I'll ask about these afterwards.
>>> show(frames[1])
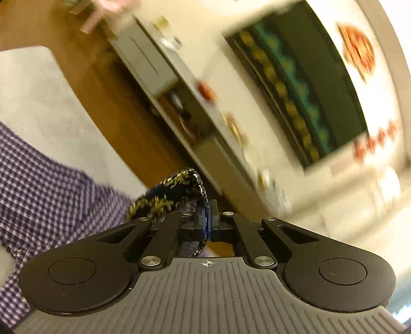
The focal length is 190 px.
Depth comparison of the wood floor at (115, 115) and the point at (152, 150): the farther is the point at (152, 150).
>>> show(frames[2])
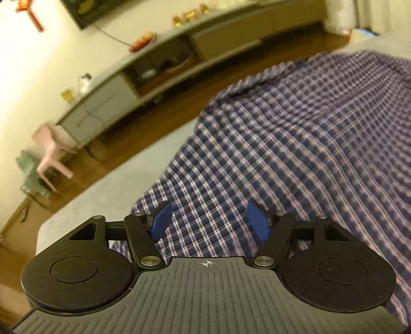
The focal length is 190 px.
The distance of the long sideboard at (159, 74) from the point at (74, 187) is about 115.5 centimetres.
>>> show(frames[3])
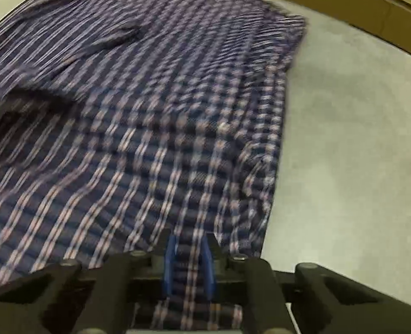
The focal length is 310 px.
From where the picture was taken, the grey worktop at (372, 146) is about 23.1 centimetres away.
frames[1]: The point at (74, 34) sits 103.0 centimetres from the camera.
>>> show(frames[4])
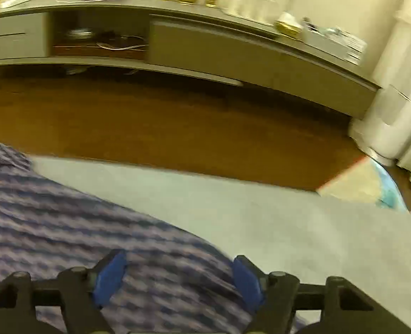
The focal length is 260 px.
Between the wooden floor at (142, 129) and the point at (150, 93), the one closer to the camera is the wooden floor at (142, 129).
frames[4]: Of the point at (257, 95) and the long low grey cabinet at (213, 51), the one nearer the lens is the long low grey cabinet at (213, 51).
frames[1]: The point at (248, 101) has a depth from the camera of 159.2 centimetres.
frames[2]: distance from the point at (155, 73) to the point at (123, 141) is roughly 56.2 centimetres
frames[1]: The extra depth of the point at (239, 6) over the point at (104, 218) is 92.8 centimetres.
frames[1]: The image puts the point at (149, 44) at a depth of 116.2 centimetres.
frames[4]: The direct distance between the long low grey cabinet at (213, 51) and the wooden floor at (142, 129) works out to 46.3 centimetres.
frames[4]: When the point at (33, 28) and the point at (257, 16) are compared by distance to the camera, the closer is the point at (33, 28).
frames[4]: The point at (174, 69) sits 114.8 centimetres from the camera.
